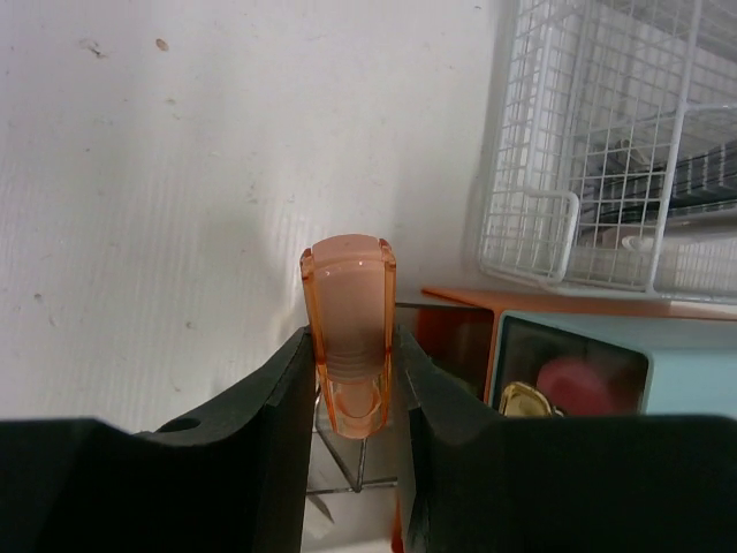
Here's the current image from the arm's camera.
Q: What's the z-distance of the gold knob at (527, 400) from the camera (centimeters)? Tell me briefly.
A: Estimated at 15.9 centimetres.
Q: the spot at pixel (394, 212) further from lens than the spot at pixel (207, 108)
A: yes
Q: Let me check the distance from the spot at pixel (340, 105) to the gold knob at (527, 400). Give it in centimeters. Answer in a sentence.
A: It's about 17.0 centimetres.
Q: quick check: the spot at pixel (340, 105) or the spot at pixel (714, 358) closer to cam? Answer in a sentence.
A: The spot at pixel (714, 358) is nearer.
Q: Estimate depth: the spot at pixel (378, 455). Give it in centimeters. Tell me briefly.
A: About 26.8 centimetres from the camera.
